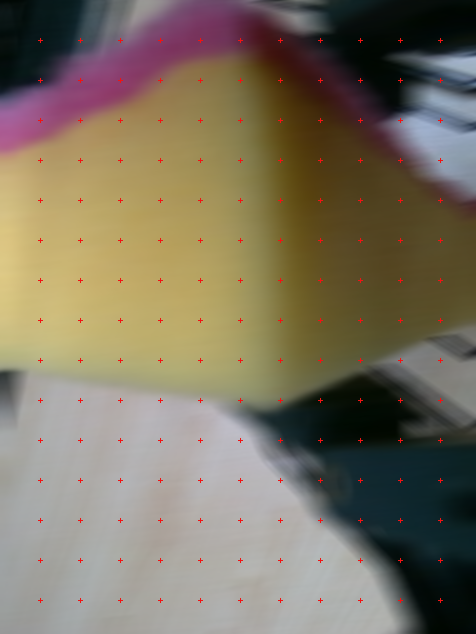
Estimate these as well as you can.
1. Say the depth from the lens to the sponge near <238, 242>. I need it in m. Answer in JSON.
{"answer_m": 0.032}
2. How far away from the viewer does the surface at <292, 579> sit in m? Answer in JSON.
{"answer_m": 0.202}
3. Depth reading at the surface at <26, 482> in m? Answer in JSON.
{"answer_m": 0.344}
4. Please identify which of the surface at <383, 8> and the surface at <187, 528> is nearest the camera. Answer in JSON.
{"answer": "surface at <383, 8>"}
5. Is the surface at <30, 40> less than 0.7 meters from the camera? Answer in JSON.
{"answer": false}
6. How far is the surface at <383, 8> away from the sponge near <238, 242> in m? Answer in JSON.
{"answer_m": 0.050}
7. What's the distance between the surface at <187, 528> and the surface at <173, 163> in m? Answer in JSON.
{"answer_m": 0.245}
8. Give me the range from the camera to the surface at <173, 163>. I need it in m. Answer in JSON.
{"answer_m": 0.032}
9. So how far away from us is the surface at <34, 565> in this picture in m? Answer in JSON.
{"answer_m": 0.345}
